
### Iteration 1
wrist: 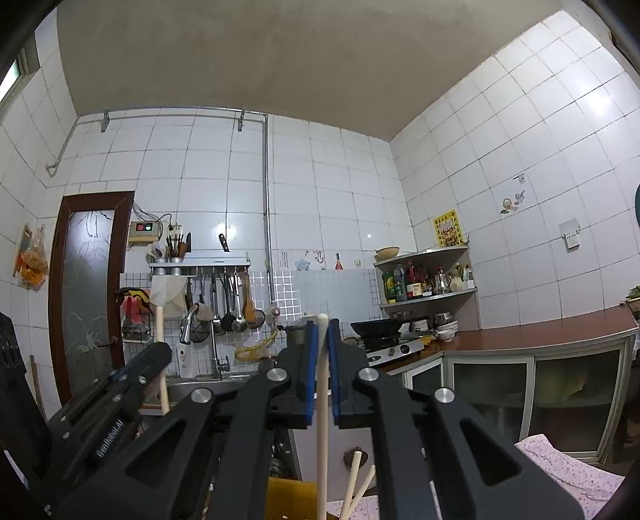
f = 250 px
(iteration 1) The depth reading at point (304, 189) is 1.76 metres.
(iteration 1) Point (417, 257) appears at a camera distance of 1.70 metres.

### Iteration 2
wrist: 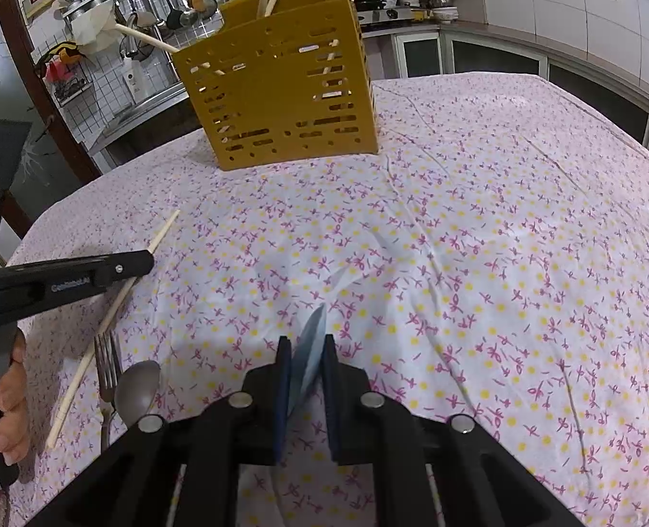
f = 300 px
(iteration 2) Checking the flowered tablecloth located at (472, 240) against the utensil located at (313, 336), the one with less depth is the utensil.
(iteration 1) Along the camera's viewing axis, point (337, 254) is 1.74 metres out.
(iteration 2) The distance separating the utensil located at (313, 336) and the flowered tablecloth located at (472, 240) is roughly 0.10 metres.
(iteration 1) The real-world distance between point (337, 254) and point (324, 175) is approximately 0.65 metres.
